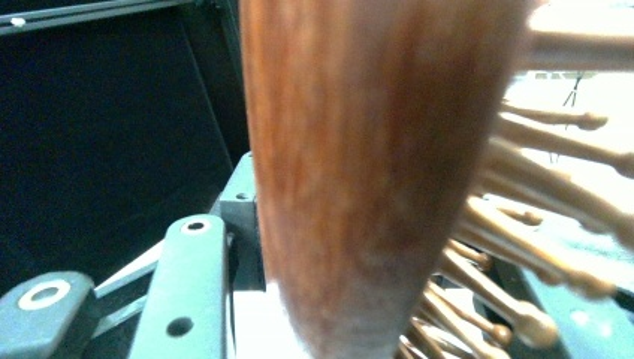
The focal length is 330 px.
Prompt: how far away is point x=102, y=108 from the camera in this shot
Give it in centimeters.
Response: 99.1 centimeters.

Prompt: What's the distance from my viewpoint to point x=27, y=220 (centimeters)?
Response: 93.5 centimeters.

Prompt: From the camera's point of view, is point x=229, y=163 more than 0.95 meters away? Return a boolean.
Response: True

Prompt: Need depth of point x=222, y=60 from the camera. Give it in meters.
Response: 1.180 meters.

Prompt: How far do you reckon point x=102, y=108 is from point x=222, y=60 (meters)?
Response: 0.424 meters.

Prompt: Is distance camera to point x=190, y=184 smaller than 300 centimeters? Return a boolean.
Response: True

